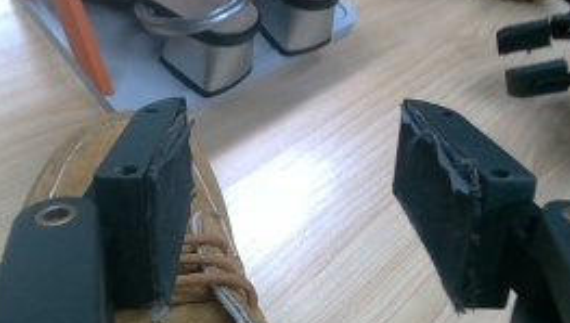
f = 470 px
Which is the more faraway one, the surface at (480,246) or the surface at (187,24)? surface at (187,24)
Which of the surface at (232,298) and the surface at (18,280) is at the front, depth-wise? surface at (18,280)
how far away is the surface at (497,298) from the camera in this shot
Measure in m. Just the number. 0.088
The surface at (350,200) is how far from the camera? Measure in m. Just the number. 0.317
